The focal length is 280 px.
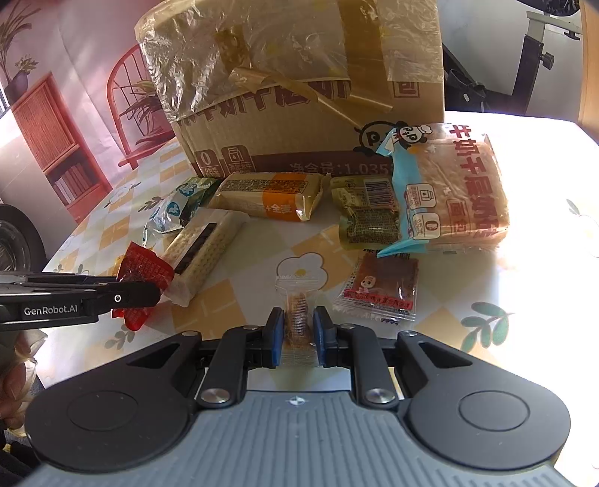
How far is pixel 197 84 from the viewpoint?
227 mm

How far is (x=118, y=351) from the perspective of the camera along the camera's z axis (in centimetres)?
18.6

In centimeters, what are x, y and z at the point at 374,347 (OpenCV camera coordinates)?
(2.4, 3.1, 8.1)

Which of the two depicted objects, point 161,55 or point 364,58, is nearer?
point 364,58

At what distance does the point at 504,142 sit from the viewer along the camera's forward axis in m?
0.264

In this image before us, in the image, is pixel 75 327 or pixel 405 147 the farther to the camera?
pixel 75 327

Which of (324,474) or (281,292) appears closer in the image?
(324,474)

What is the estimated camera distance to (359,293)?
0.537ft

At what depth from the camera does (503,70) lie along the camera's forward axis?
0.727 meters

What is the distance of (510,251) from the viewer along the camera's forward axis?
15.9 cm

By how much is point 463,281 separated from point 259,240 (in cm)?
16.3

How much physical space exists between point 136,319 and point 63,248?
34.2 cm

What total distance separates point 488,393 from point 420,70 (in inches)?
7.96

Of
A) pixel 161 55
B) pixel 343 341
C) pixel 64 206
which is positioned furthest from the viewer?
pixel 64 206

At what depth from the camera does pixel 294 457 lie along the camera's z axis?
0.128 ft

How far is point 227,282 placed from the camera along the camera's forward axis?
0.694 feet

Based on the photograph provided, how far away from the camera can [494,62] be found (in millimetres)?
747

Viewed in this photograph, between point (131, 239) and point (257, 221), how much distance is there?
0.177 meters

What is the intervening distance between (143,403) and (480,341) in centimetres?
15.9

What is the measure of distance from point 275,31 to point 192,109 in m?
0.123

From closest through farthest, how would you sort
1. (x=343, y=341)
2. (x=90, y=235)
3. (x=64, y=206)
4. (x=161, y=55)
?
1. (x=343, y=341)
2. (x=161, y=55)
3. (x=90, y=235)
4. (x=64, y=206)

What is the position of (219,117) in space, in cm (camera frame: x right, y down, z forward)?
(-7.8, -13.0, 25.1)

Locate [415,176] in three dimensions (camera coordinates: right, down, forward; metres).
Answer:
(0.074, -0.044, 0.160)
